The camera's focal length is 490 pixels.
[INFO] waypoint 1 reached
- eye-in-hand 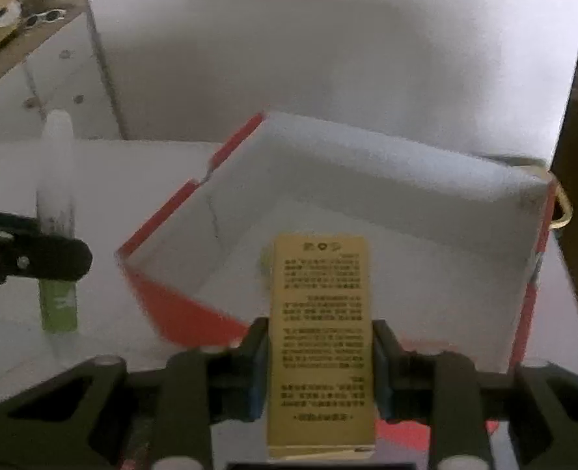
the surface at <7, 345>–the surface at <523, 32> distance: 115.6 cm.
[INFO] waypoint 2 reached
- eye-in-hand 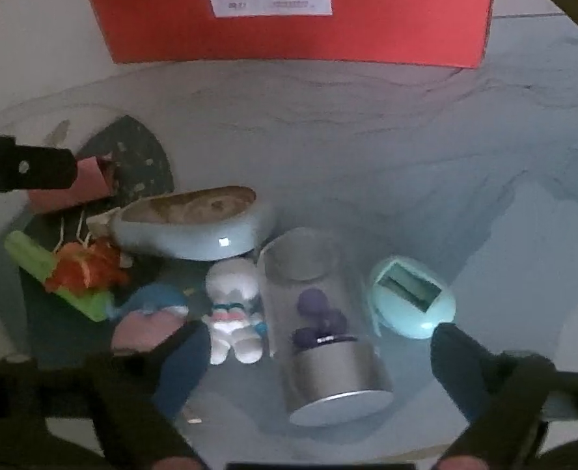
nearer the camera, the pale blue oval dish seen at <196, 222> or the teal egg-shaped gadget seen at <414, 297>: The teal egg-shaped gadget.
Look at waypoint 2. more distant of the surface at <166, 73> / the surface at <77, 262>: The surface at <166, 73>.
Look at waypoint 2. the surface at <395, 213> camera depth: 22.5 cm.
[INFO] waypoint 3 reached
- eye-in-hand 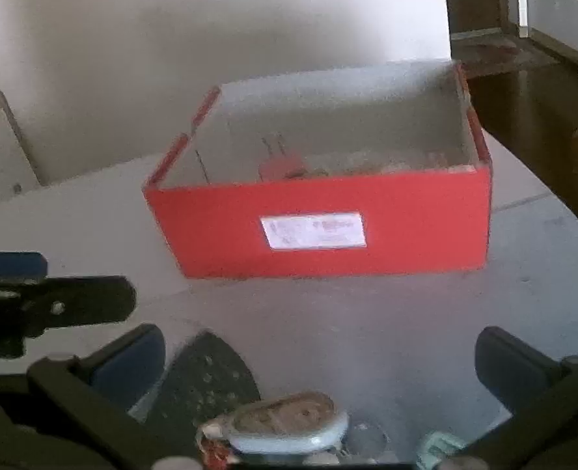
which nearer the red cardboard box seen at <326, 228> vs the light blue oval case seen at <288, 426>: The light blue oval case.
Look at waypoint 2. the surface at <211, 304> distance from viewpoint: 19.9 cm.
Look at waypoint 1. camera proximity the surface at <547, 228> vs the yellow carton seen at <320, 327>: The yellow carton seen at <320, 327>.
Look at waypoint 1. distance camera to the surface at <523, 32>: 97.1 cm.
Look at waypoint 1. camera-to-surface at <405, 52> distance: 107.4 cm.
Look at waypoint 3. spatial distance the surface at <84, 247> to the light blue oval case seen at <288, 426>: 35.7 cm.
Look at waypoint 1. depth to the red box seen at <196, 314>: 30.4 cm.
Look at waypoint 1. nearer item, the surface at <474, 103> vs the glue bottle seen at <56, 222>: The glue bottle seen at <56, 222>.
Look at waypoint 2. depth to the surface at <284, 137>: 26.7 cm.
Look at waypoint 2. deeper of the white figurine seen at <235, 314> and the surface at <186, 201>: The surface at <186, 201>.
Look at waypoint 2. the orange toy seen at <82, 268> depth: 19.2 cm.
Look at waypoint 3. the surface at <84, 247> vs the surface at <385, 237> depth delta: 16.6 cm.
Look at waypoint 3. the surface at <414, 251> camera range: 37.1 cm.
